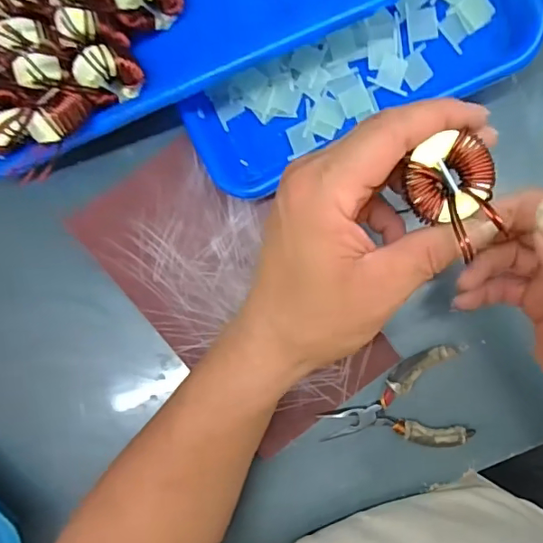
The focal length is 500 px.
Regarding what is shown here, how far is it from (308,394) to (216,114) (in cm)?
21.8

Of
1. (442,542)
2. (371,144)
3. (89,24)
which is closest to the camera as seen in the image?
(371,144)

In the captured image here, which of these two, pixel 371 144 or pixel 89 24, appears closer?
pixel 371 144

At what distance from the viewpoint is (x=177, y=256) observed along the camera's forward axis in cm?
42.5

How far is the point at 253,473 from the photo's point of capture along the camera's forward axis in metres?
0.398

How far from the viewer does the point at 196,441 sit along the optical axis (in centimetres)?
28.0

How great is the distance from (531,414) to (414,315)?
0.429 ft

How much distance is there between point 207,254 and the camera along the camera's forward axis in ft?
1.386

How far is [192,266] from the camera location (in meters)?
0.423

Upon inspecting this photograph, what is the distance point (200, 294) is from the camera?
0.420m

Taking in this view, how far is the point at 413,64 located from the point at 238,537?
38.3 cm

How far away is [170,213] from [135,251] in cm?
3.9

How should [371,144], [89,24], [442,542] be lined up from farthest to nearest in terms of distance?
[89,24] > [442,542] > [371,144]

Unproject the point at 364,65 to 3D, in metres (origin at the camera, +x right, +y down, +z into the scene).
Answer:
(0.072, -0.138, 0.395)

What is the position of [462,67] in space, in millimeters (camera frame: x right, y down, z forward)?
(138, -138, 376)

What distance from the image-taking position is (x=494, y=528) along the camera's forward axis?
0.311 metres

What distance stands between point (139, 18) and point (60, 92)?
2.78 inches

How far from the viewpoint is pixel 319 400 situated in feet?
1.296

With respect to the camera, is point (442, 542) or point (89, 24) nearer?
point (442, 542)

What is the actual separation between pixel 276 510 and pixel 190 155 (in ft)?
0.931

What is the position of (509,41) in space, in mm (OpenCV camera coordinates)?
(165, -152, 361)

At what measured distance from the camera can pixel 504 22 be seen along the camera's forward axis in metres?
0.364
